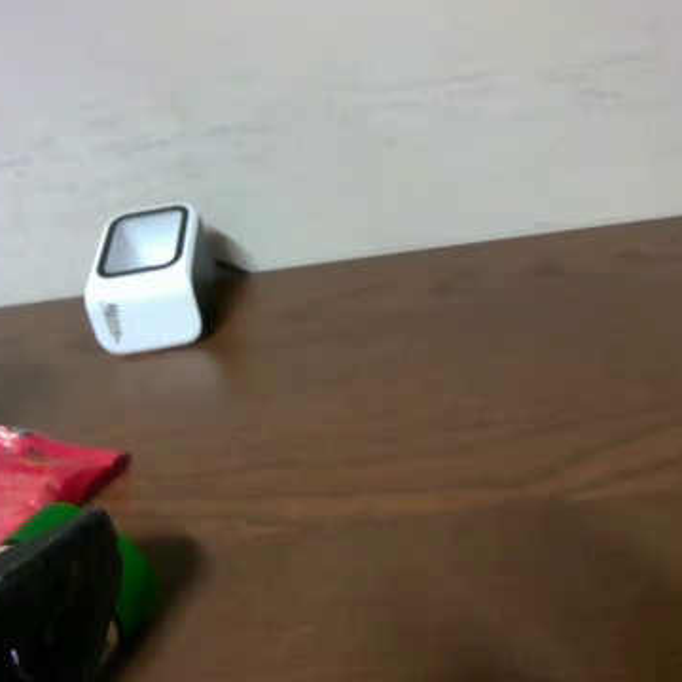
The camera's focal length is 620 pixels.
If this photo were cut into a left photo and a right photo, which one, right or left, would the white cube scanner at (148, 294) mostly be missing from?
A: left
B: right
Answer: B: right
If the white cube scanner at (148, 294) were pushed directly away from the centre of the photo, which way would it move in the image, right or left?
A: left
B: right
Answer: A: left
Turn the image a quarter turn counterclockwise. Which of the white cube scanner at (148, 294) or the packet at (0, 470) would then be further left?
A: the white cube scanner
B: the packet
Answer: A: the white cube scanner
